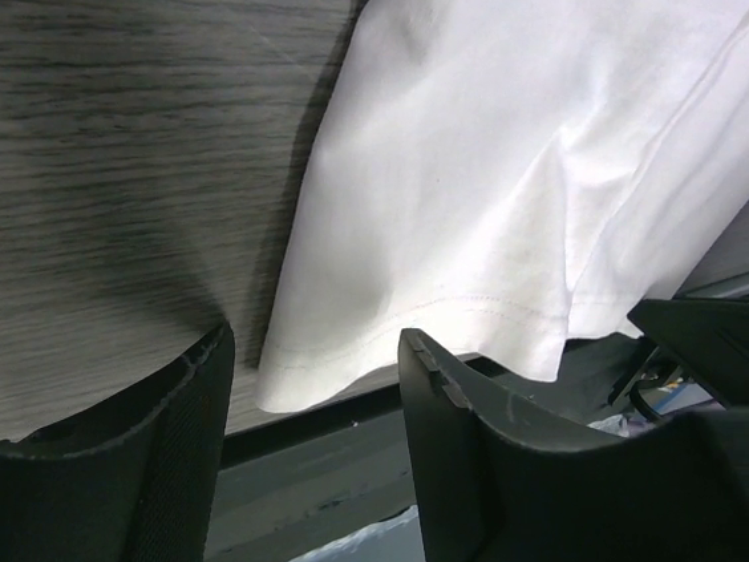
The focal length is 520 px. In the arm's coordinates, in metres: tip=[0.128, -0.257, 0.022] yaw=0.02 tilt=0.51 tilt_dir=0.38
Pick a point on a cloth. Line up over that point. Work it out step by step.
Cloth: at (531, 161)
Spot straight below the gripper: (309, 321)
Gap right in the image ≈ 0.081 m
Gap up in the image ≈ 0.030 m
Image right, in the arm's axes = (cos(yaw), sin(yaw)) = (cos(0.02), sin(0.02)) = (1.000, 0.020)
Image up, in the arm's axes = (-sin(yaw), cos(yaw)) = (-0.020, 1.000)
Move = gap right · image right + gap up · image up = 0.081 · (1.000, 0.020) + 0.030 · (-0.020, 1.000) = (0.080, 0.032) m
New position = tip + move = (0.128, -0.257) + (0.080, 0.032) = (0.208, -0.225) m
Distance to move = √(0.080² + 0.032²) = 0.086 m
Already lined up (within 0.02 m)? 0.086 ≥ 0.02, so no
